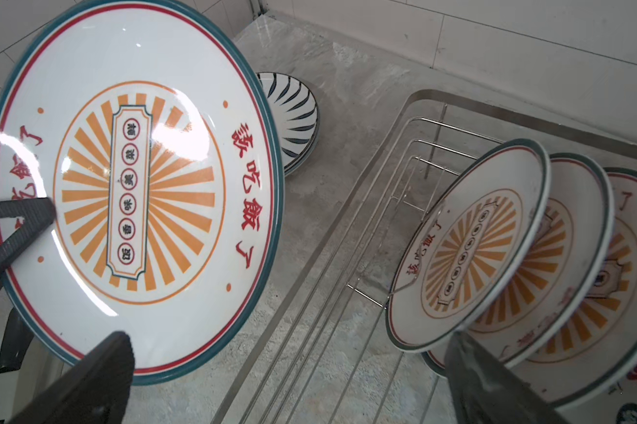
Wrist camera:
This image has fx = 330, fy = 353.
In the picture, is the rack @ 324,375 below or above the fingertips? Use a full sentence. In the picture, the rack @ 324,375 is below the fingertips.
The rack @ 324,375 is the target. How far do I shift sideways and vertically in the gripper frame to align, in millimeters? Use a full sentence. Aligning the claw with the rack @ 324,375 in the tool frame takes 46 mm to the right and 224 mm down.
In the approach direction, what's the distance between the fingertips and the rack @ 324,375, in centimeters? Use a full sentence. In the gripper's forward direction, the gap from the tips to the rack @ 324,375 measures 13.4 cm.
